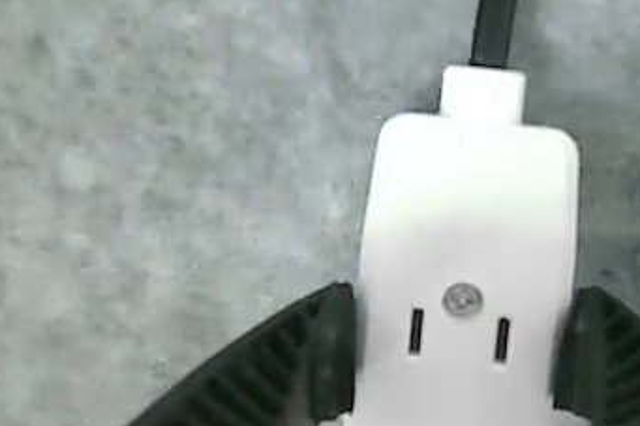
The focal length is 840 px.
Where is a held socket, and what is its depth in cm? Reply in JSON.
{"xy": [472, 209], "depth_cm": 11.8}
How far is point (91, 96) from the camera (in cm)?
13.2
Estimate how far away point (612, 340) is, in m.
0.112
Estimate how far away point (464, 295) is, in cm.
11.9
